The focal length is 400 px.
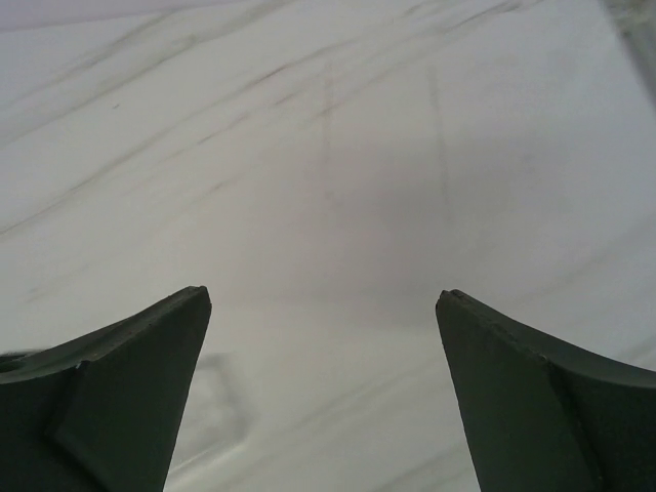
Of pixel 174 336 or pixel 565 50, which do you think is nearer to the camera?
pixel 174 336

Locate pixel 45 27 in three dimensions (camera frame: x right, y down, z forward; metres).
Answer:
(-0.311, -0.241, 0.434)

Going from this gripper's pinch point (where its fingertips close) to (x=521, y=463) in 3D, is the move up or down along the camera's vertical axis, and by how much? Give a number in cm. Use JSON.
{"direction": "down", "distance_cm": 2.9}

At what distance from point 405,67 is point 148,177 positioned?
244mm

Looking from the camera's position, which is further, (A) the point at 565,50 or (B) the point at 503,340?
(A) the point at 565,50

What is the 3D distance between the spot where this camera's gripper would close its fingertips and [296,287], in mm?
134

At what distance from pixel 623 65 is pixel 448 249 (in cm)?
23.4

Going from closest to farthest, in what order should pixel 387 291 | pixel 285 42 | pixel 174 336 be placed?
pixel 174 336
pixel 387 291
pixel 285 42

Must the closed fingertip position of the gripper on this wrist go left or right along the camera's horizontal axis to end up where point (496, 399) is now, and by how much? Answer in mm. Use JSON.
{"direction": "right", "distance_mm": 47}

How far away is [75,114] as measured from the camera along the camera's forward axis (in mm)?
376

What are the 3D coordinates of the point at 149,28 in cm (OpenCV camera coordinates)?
(-19.0, -23.0, 41.6)

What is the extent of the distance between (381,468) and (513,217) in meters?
0.189

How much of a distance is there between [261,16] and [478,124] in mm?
246

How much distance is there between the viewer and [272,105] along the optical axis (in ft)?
1.167

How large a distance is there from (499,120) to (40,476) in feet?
1.143

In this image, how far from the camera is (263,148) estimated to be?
336 mm

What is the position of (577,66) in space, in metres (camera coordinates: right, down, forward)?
(0.211, -0.156, 0.341)

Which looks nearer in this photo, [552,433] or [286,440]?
[552,433]

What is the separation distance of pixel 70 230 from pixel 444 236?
293mm

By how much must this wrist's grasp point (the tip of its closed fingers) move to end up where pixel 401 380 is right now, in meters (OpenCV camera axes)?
(0.049, 0.064, 0.099)

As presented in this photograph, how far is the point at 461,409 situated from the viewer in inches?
4.96

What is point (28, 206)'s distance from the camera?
1.100ft

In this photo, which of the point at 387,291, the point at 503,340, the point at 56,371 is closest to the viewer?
the point at 56,371

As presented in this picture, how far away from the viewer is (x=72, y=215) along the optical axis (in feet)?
1.071

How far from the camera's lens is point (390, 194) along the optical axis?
0.306 metres

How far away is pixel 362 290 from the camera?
0.275 meters

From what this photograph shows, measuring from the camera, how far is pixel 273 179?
32.2cm
